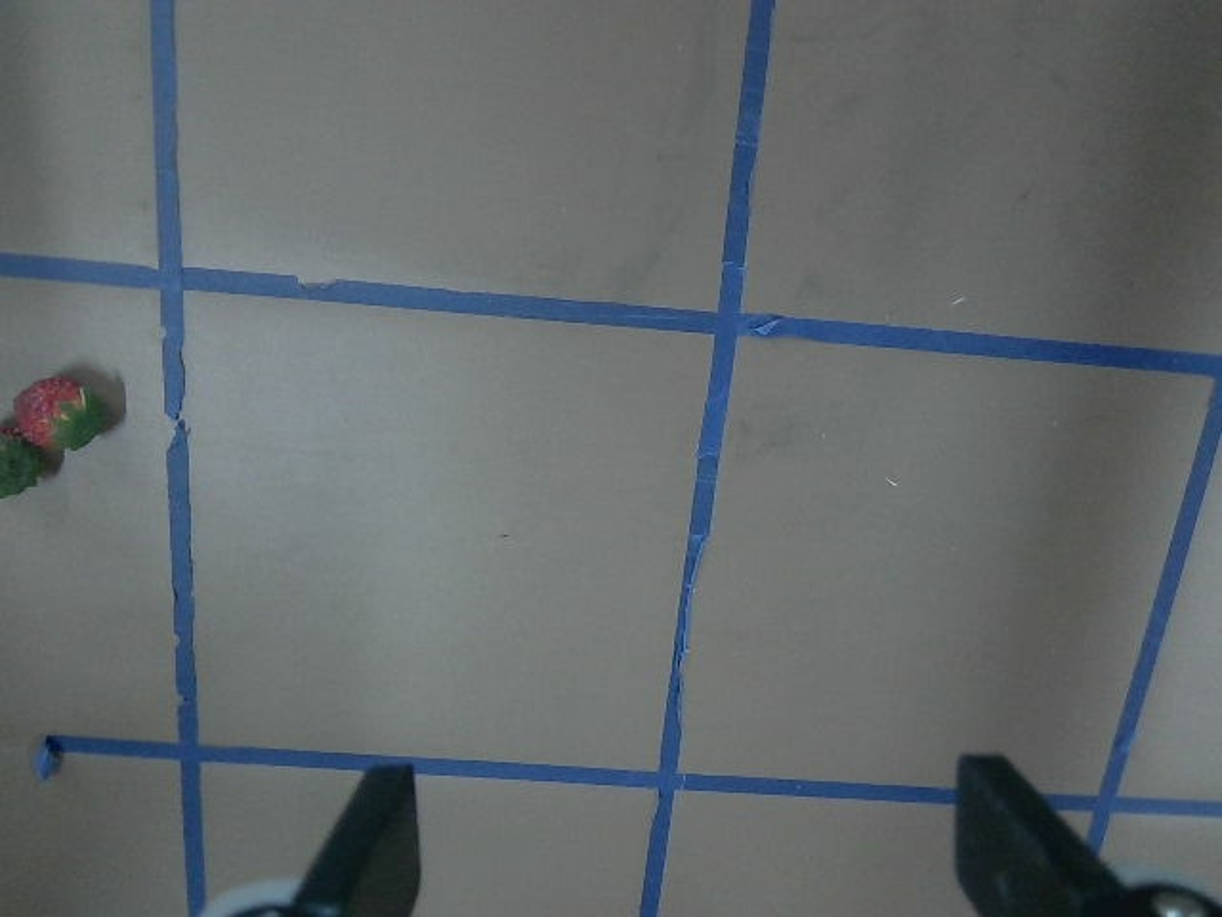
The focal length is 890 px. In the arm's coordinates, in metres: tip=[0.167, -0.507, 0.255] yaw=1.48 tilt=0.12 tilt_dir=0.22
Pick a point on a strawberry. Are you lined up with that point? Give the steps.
Strawberry: pixel (62, 415)
Spot straight below the gripper: (624, 468)
Offset right in the picture ≈ -0.236 m
Offset up in the picture ≈ 0.036 m
Picture right, in the arm's axes = (cos(yaw), sin(yaw)) = (cos(1.48), sin(1.48)) = (0.091, 0.996)
Picture up, in the arm's axes = (-sin(yaw), cos(yaw)) = (-0.996, 0.091)
Move = offset right × picture right + offset up × picture up = -0.236 × (0.091, 0.996) + 0.036 × (-0.996, 0.091) = (-0.057, -0.232) m
Target = tip + move = (0.167, -0.507) + (-0.057, -0.232) = (0.110, -0.739) m
Distance to move = √((-0.057)² + (-0.232)²) = 0.239 m
Lined up (within 0.02 m)? 0.239 ≥ 0.02, so no
